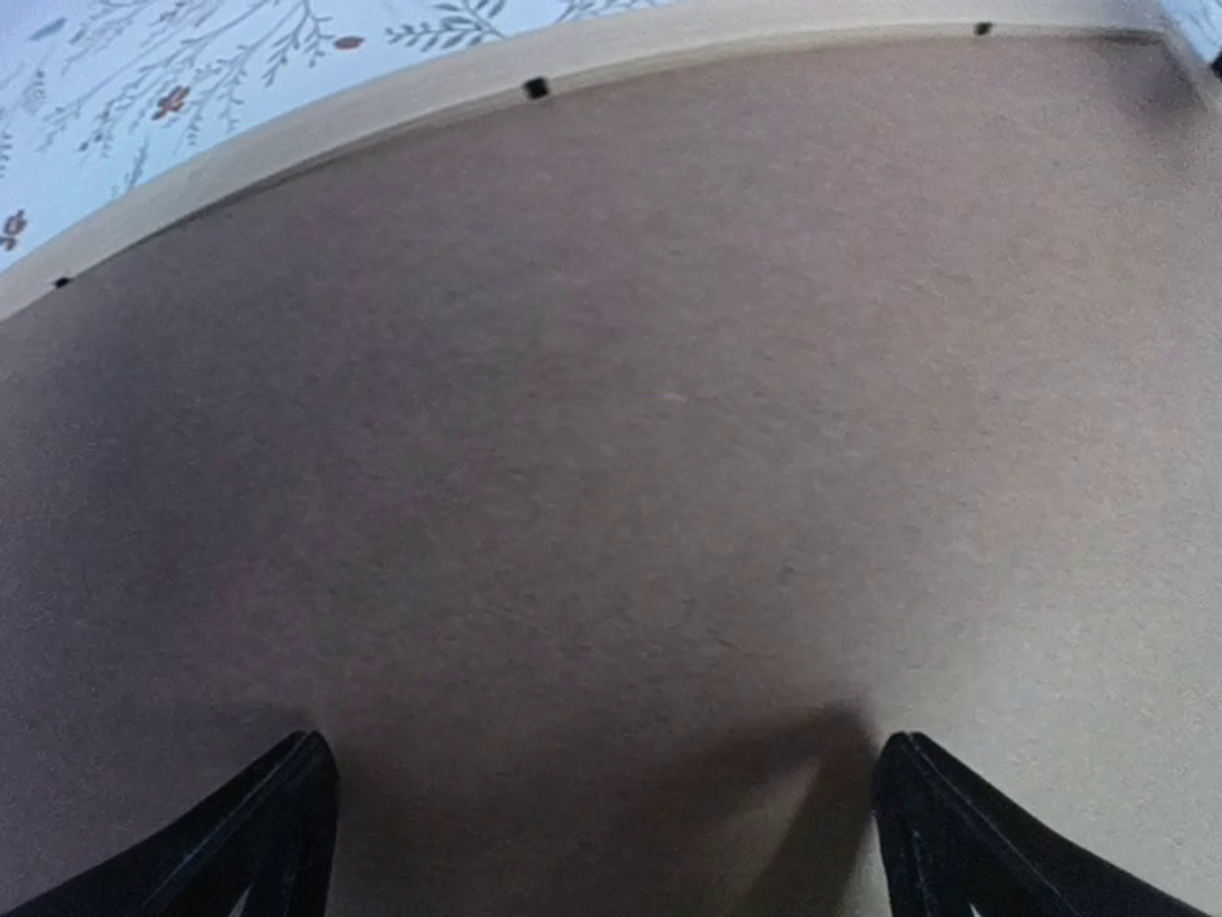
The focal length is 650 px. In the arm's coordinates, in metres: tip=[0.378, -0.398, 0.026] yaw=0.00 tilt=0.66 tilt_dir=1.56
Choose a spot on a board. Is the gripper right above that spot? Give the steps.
Board: pixel (629, 421)
Going straight down, the gripper lands at: (606, 744)
Error right in the picture ≈ 0.005 m
Error up in the picture ≈ 0.064 m
Picture right, in the arm's axes = (cos(yaw), sin(yaw)) = (cos(0.00), sin(0.00)) = (1.000, 0.000)
Picture up, in the arm's axes = (-sin(yaw), cos(yaw)) = (0.000, 1.000)
Move = error right × picture right + error up × picture up = 0.005 × (1.000, 0.000) + 0.064 × (0.000, 1.000) = (0.005, 0.064) m
Target = tip + move = (0.378, -0.398) + (0.005, 0.064) = (0.383, -0.334) m
Distance to move = √(0.005² + 0.064²) = 0.064 m
Lined up (within 0.02 m)? 0.064 ≥ 0.02, so no
